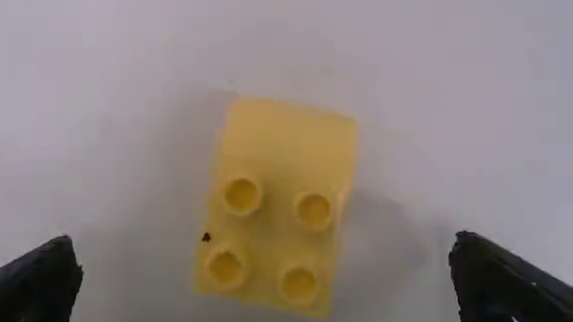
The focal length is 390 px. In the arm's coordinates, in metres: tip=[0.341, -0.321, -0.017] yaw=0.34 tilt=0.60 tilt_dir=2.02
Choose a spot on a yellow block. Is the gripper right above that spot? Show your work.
Yellow block: pixel (275, 207)
Going straight down, the gripper lands at: (270, 245)
Error right in the picture ≈ 0.002 m
Error up in the picture ≈ 0.012 m
Picture right, in the arm's axes = (cos(yaw), sin(yaw)) = (cos(0.34), sin(0.34)) = (0.943, 0.333)
Picture up, in the arm's axes = (-sin(yaw), cos(yaw)) = (-0.333, 0.943)
Move = error right × picture right + error up × picture up = 0.002 × (0.943, 0.333) + 0.012 × (-0.333, 0.943) = (-0.002, 0.012) m
Goal = tip + move = (0.341, -0.321) + (-0.002, 0.012) = (0.339, -0.309) m
Distance to move = √((-0.002)² + 0.012²) = 0.012 m
Lined up (within 0.02 m)? 0.012 < 0.02, so yes
